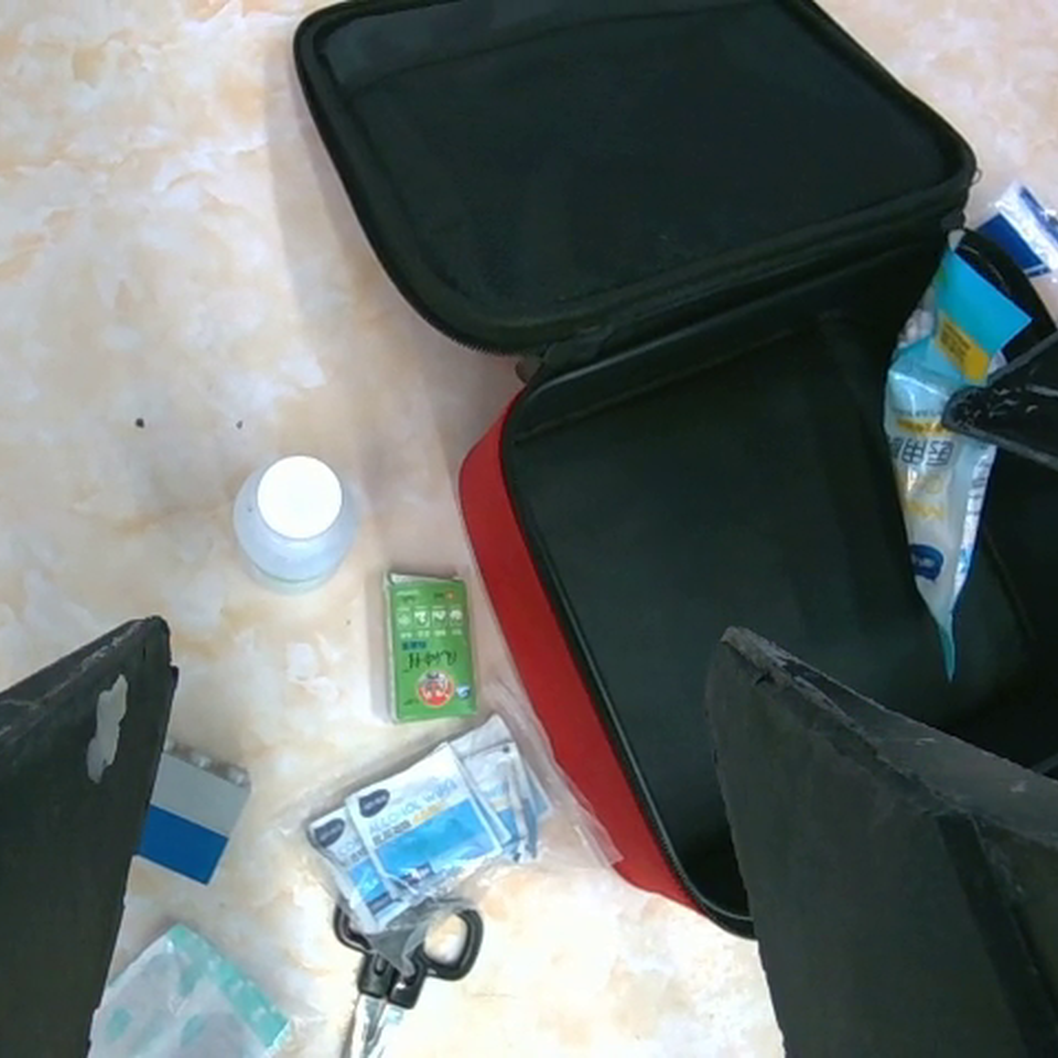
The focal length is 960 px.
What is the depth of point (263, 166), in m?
0.447
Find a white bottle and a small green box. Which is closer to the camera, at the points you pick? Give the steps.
White bottle: pixel (294, 508), depth ≈ 32.2 cm
Small green box: pixel (430, 629), depth ≈ 40.4 cm
Comparison: 32.2 < 40.4
Answer: white bottle
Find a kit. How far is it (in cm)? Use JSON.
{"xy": [657, 188], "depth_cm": 39.1}
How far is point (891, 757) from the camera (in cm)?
9.2
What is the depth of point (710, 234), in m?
0.378
